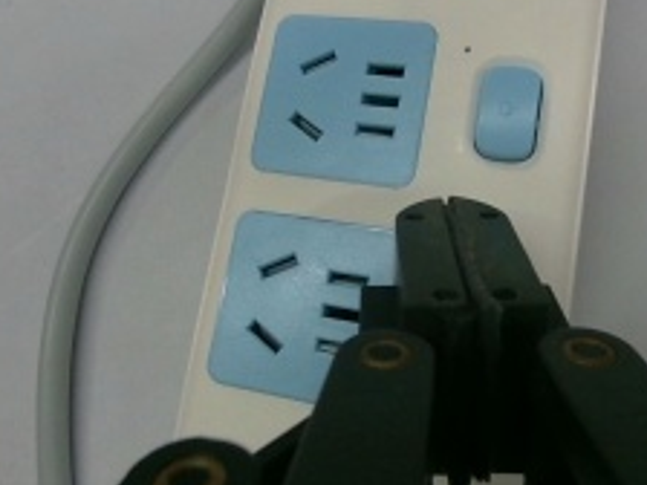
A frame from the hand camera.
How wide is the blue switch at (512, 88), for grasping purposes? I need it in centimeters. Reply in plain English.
Side to side, the width of the blue switch at (512, 88) is about 1.1 cm.

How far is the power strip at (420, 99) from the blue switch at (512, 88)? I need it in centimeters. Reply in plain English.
The distance of the power strip at (420, 99) from the blue switch at (512, 88) is about 1.8 cm.

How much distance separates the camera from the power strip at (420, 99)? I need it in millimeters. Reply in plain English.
The power strip at (420, 99) sits 123 mm from the camera.

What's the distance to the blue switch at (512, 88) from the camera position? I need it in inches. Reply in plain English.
The blue switch at (512, 88) has a depth from the camera of 4.6 in.

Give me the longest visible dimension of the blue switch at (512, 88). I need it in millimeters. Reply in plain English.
Physically, the blue switch at (512, 88) is about 18 mm in length.

